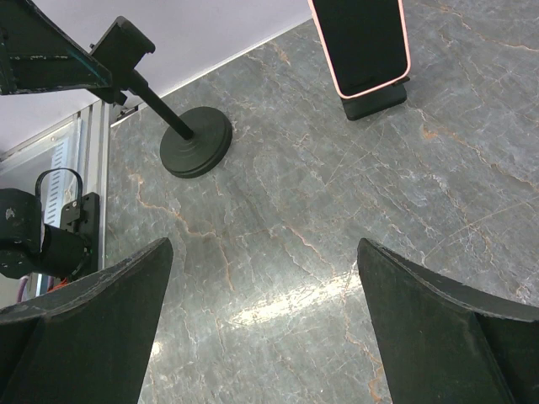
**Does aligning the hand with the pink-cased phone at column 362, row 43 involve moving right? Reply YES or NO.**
YES.

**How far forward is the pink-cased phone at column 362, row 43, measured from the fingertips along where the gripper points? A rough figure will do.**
23 centimeters.

